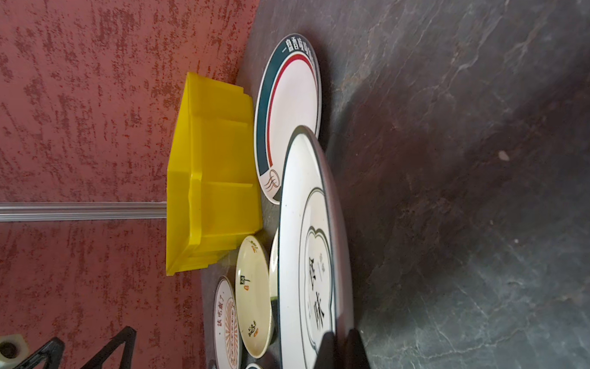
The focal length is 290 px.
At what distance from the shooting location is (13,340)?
38.1cm

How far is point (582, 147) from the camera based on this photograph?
0.105 m

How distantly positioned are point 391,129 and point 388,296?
0.376 feet

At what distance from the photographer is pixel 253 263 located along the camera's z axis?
461 mm

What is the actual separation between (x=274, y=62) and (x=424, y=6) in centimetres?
22.5

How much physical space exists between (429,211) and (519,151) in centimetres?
6.1

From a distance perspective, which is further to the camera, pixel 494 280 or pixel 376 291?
pixel 376 291

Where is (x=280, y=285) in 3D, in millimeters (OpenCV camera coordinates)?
(-9, 65, 204)

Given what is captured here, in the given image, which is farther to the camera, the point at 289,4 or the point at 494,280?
the point at 289,4

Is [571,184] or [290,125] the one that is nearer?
[571,184]

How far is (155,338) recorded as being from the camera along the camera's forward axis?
81.0cm

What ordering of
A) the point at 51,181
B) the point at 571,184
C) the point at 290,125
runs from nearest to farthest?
the point at 571,184, the point at 290,125, the point at 51,181

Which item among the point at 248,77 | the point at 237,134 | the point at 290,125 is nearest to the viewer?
the point at 290,125

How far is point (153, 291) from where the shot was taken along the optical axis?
0.865m

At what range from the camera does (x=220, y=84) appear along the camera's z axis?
0.474m

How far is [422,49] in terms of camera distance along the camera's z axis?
18.4 cm

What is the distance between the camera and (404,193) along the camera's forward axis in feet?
0.637

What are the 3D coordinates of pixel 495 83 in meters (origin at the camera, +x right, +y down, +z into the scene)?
(0.106, -0.050, 0.139)

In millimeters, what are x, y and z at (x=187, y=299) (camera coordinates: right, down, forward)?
(-296, 306, 882)

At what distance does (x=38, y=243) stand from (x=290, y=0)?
861 mm

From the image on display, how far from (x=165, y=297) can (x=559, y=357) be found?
914mm

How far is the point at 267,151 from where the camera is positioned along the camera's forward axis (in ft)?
1.341

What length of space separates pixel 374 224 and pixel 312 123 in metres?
0.125
